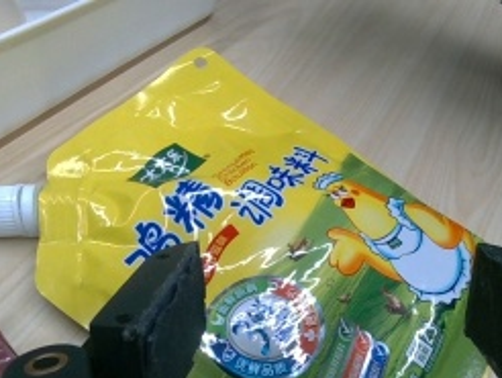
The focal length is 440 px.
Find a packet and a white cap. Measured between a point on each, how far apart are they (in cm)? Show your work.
Packet: at (341, 368), depth ≈ 15.2 cm
White cap: at (7, 203), depth ≈ 17.0 cm
Difference across the image ≈ 14.0 cm
Depth difference = 17.0 − 15.2 = 1.8 cm
Straight-line distance = √(difference across the image² + depth difference²) = √(14.0² + 1.8²) = 14.1 cm
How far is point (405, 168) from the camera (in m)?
0.255
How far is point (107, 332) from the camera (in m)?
0.067
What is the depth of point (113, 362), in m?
0.068
